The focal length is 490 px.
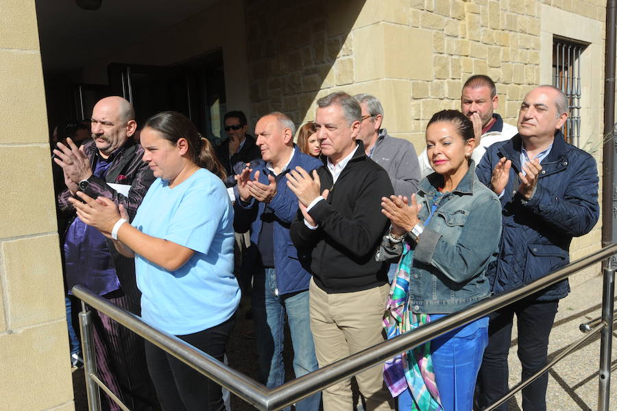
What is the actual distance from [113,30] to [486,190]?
23.0 feet

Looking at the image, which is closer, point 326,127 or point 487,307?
point 487,307

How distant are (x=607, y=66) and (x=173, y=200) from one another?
283 inches

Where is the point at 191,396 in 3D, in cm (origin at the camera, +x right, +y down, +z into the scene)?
(-52, 86, 221)

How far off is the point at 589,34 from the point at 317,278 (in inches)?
259

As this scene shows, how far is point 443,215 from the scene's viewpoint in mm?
2168

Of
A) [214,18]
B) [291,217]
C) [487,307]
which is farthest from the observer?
[214,18]

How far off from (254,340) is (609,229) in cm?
536

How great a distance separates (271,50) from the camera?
5719 mm

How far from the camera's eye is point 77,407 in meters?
3.50

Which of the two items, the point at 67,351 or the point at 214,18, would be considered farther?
the point at 214,18

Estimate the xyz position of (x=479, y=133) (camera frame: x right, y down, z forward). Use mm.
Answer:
(1127, -474, 3236)

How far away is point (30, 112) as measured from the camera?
2.32 meters

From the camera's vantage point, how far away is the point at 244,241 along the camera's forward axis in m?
4.73

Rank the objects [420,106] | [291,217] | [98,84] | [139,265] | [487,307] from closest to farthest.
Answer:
[487,307]
[139,265]
[291,217]
[420,106]
[98,84]

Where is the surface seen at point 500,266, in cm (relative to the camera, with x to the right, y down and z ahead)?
(105, 33, 270)

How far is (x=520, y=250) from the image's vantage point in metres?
2.60

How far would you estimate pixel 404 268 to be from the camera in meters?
2.34

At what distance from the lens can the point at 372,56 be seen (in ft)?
15.2

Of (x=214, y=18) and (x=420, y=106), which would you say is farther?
(x=214, y=18)

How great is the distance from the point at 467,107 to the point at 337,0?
2.09 metres

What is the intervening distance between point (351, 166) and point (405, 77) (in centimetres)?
253

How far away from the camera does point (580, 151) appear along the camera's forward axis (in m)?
2.54
